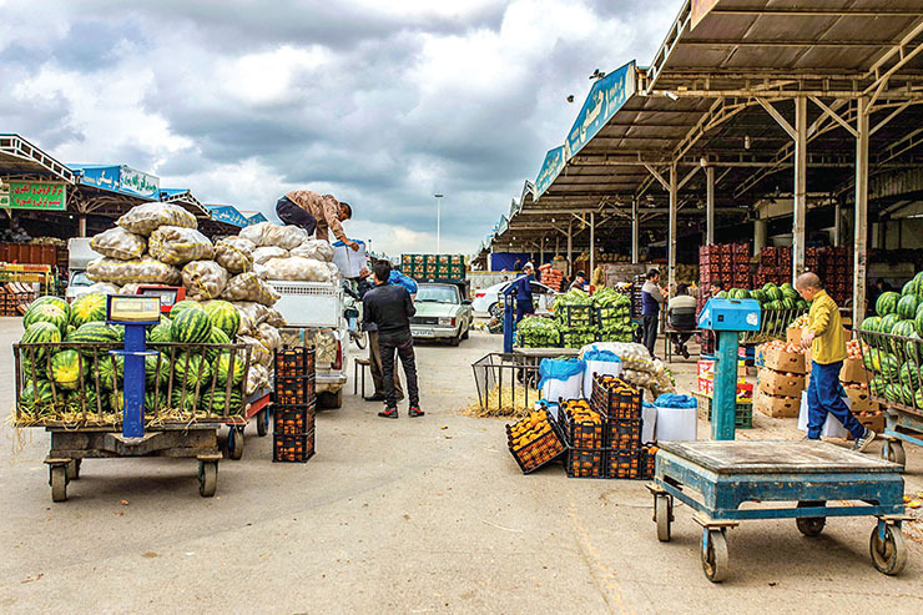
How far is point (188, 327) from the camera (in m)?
5.777
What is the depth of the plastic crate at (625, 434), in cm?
641.4
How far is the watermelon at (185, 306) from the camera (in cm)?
607.2
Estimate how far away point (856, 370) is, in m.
8.484
